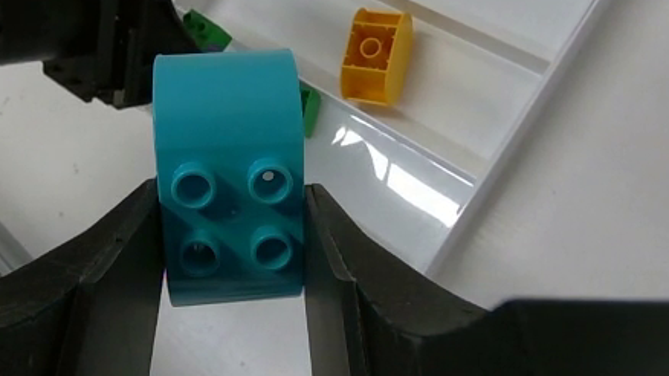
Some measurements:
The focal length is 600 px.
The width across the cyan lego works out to 1.2 inches.
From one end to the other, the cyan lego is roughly 2.2 inches.
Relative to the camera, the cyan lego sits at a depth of 5.1 inches.
